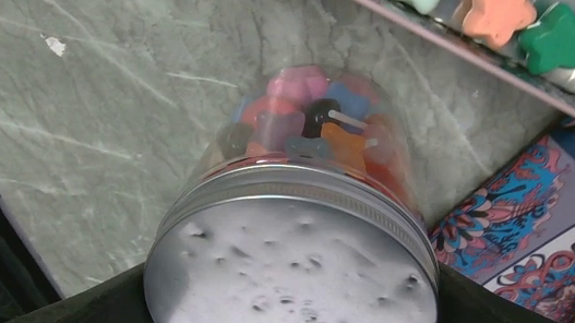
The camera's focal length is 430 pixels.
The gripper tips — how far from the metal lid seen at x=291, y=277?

around 38 millimeters

